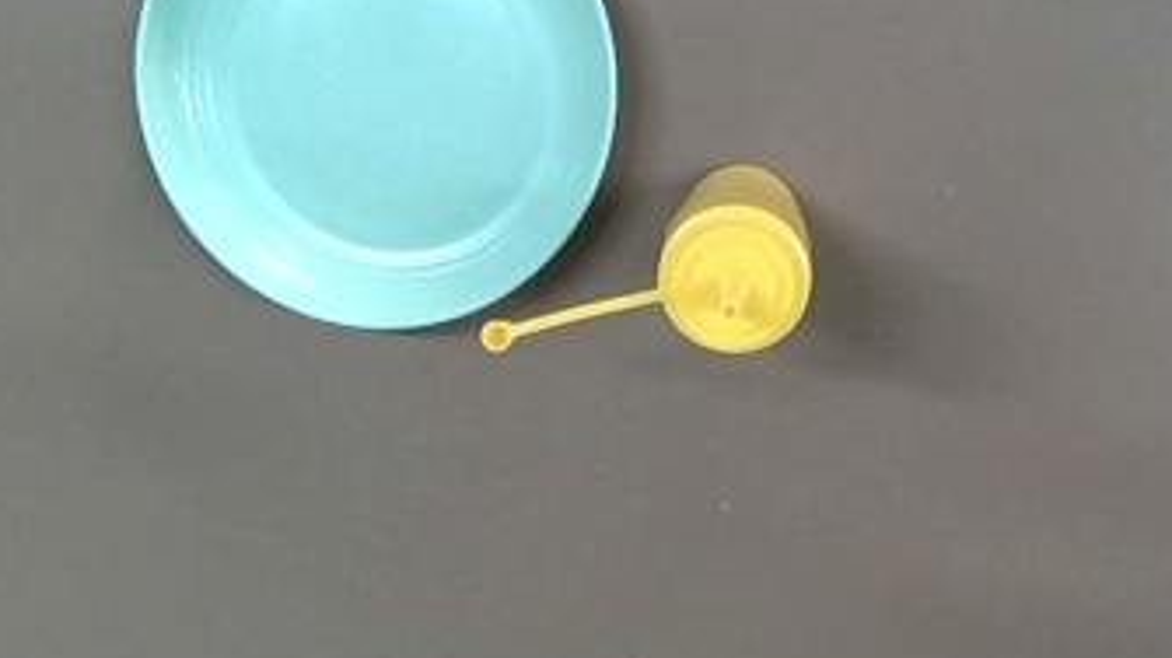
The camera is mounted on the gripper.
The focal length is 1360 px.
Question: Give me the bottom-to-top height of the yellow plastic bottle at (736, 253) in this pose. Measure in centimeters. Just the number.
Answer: 14.2

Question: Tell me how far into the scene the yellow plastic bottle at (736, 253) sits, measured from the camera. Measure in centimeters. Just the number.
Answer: 42.2

